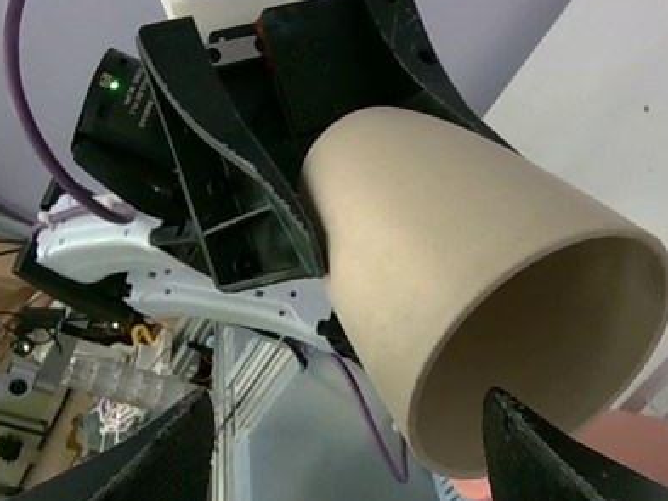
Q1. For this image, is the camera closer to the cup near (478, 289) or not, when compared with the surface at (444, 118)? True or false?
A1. True.

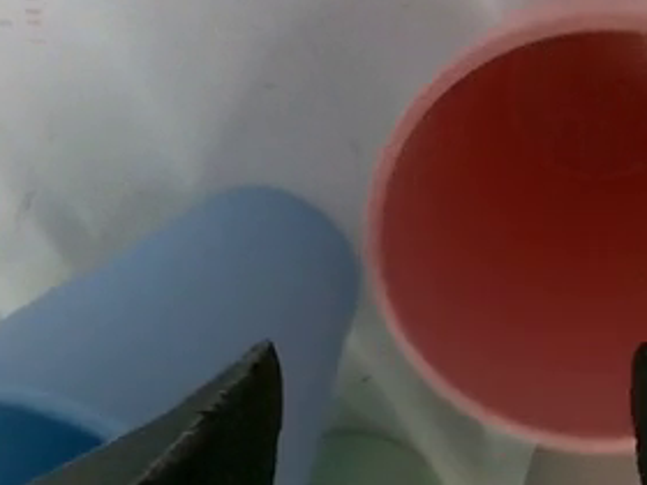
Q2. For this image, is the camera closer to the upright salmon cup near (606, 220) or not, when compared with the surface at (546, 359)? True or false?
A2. False.

